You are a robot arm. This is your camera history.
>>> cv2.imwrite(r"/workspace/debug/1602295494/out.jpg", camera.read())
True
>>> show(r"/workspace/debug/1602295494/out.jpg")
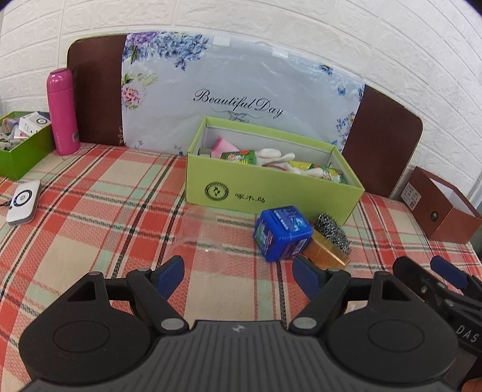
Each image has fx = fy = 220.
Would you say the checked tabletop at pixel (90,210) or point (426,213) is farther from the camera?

point (426,213)

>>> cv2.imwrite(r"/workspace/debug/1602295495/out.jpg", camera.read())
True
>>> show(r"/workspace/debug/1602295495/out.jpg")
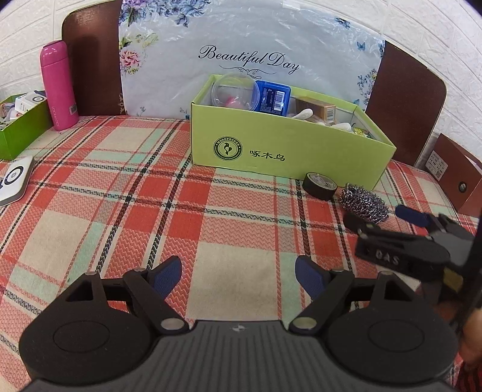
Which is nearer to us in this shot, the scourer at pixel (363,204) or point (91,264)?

point (91,264)

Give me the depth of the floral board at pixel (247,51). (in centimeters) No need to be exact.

32

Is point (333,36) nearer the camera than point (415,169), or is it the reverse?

point (333,36)

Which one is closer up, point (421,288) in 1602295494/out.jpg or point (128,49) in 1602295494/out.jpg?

point (421,288) in 1602295494/out.jpg

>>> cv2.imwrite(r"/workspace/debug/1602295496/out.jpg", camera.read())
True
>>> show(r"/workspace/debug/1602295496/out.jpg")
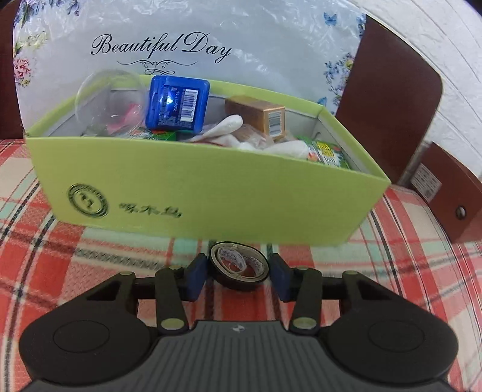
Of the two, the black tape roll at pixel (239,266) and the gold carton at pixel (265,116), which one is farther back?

gold carton

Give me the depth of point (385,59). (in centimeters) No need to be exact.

21

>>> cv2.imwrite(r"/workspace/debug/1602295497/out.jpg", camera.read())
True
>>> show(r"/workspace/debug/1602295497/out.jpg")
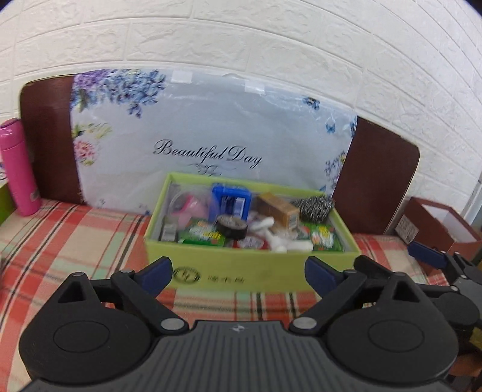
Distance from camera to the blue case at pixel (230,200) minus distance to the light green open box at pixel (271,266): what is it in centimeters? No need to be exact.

6

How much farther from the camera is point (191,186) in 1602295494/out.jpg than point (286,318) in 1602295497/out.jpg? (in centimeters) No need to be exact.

5

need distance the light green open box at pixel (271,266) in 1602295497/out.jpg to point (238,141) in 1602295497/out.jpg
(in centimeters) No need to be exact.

20

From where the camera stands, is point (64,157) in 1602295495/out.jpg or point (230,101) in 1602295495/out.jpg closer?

point (64,157) in 1602295495/out.jpg

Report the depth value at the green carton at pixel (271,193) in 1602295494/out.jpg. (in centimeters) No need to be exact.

33

